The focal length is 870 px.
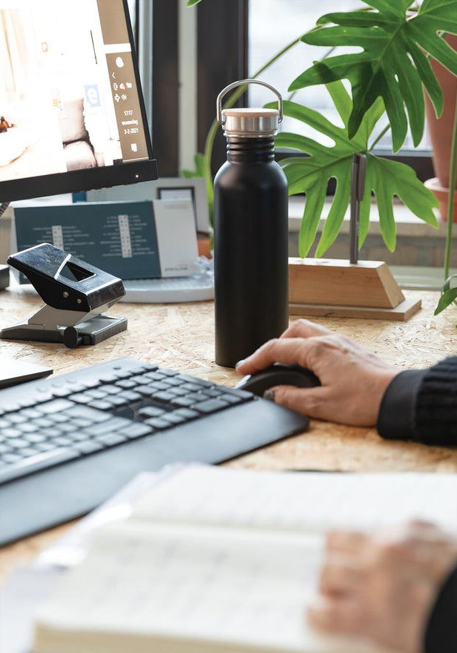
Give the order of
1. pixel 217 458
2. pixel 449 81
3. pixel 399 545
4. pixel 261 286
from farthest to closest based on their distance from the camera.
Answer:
1. pixel 449 81
2. pixel 261 286
3. pixel 217 458
4. pixel 399 545

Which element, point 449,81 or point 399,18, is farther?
point 449,81

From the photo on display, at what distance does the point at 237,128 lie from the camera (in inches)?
37.0

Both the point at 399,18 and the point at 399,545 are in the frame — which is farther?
the point at 399,18

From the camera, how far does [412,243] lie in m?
2.09

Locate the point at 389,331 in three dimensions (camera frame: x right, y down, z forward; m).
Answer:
(0.22, 0.01, 1.20)

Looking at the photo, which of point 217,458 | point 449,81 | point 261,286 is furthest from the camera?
point 449,81

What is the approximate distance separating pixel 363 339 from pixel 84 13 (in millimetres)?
596

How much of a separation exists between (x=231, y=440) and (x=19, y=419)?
0.60 feet

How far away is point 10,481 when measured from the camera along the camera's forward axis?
64 cm

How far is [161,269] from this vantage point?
143 centimetres

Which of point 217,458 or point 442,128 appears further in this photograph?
point 442,128

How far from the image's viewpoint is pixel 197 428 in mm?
755

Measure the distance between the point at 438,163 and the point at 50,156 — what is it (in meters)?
1.10

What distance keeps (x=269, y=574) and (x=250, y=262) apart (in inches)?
21.3

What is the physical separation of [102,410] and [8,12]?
0.63m

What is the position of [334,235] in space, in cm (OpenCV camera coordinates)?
(18, -15, 143)

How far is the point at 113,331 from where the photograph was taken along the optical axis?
3.78ft

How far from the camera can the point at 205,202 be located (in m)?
1.63

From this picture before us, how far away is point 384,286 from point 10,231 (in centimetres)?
61

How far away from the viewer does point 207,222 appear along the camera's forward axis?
1612mm

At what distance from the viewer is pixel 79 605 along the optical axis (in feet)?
1.45

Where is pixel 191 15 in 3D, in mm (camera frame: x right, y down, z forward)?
(-98, -827, 2307)
